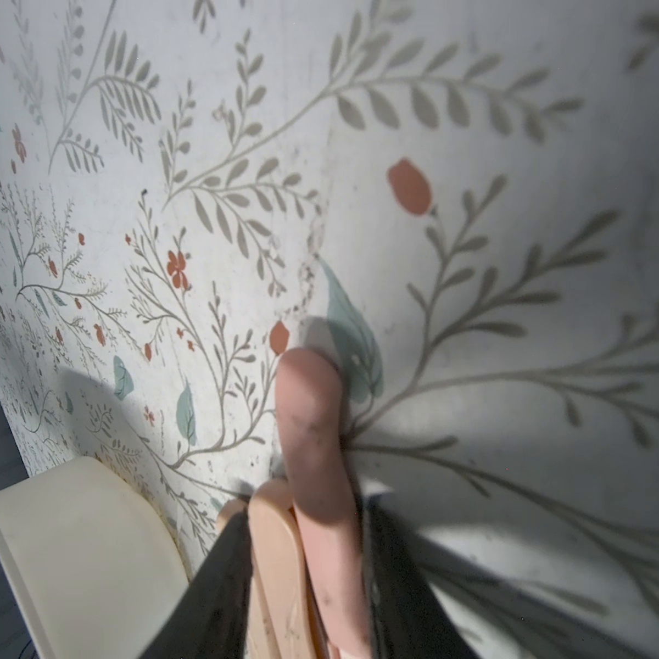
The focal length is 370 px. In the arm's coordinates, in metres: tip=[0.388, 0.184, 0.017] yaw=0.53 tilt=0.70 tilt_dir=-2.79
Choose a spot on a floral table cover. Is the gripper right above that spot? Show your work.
Floral table cover: at (532, 202)
Spot straight below the gripper: (319, 529)
Offset right in the image ≈ 0.034 m
Offset up in the image ≈ 0.078 m
Image right, in the arm's axes = (cos(yaw), sin(yaw)) = (cos(0.53), sin(0.53)) = (0.863, 0.506)
Image up, in the arm's axes = (-sin(yaw), cos(yaw)) = (-0.506, 0.863)
Move = offset right × image right + offset up × image up = 0.034 × (0.863, 0.506) + 0.078 × (-0.506, 0.863) = (-0.010, 0.085) m
Target = tip + move = (0.388, 0.184) + (-0.010, 0.085) = (0.378, 0.269) m
Length of the move = √((-0.010)² + 0.085²) = 0.086 m
Lined up (within 0.02 m)? 0.086 ≥ 0.02, so no
